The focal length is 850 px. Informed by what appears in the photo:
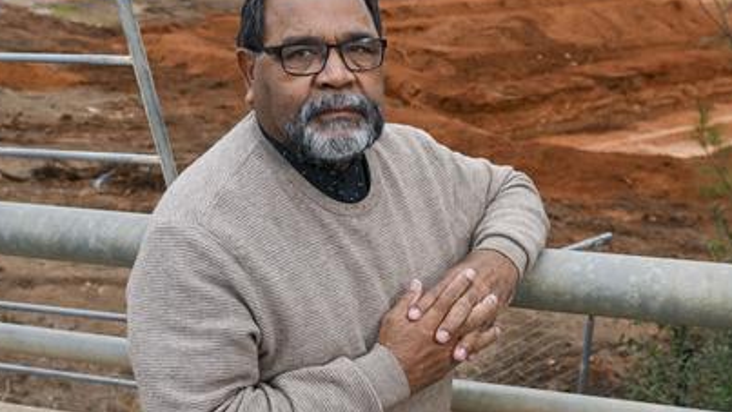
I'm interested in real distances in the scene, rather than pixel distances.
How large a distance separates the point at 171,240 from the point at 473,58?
19103 millimetres

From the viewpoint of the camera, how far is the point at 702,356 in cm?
451

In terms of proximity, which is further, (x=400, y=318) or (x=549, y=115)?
(x=549, y=115)

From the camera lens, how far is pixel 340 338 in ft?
5.18

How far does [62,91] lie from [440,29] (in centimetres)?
976

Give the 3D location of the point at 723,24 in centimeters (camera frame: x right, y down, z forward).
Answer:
(284, -145, 655)

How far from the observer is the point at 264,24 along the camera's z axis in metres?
1.65

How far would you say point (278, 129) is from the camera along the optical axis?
1.66 m

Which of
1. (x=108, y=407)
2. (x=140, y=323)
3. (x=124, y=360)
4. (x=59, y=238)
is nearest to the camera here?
(x=140, y=323)

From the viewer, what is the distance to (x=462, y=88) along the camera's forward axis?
58.7 ft

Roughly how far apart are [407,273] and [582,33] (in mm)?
23173

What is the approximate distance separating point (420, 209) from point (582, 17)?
79.5 feet

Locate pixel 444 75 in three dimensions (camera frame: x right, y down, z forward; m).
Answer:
(1.75, -2.93, 18.99)

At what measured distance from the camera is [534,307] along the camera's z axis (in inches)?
65.3

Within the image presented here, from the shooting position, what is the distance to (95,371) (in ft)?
21.8

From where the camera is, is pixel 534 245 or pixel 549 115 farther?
pixel 549 115

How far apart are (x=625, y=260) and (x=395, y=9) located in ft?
81.1

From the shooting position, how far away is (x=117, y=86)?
1697 cm

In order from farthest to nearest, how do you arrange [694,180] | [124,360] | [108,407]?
[694,180] > [108,407] > [124,360]

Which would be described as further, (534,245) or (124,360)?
(124,360)

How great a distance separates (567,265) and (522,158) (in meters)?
12.0

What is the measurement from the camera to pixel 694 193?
12.5m

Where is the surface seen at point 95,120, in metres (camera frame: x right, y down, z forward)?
(-4.34, -1.38, 14.25)
